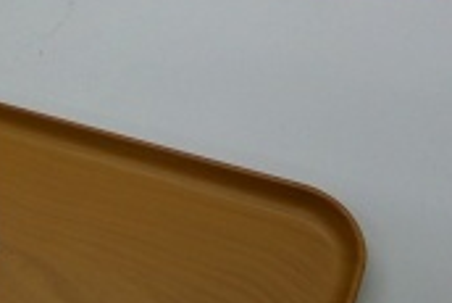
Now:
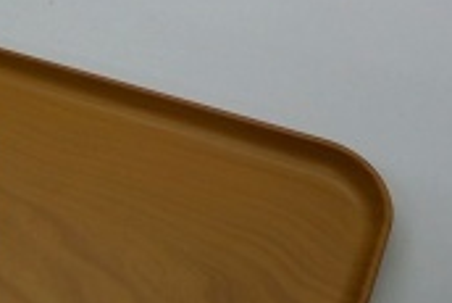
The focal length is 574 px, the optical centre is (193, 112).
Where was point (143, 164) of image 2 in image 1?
[130, 211]
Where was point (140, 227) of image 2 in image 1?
[127, 274]
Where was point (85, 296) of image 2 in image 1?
out of view
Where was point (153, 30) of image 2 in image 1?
[139, 78]
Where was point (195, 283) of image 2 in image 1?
out of view
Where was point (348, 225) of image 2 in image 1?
[325, 266]
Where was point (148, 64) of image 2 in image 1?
[134, 112]
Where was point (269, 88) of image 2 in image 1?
[250, 133]
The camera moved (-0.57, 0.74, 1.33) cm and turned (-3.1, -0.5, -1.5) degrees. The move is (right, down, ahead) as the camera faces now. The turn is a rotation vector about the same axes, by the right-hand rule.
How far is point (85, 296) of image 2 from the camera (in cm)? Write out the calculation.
Match in image 1: out of view, so can't triangulate
Depth by eye ≈ 20.7 cm
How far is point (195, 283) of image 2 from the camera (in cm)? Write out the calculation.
Match in image 1: out of view, so can't triangulate
Depth by eye ≈ 20.7 cm
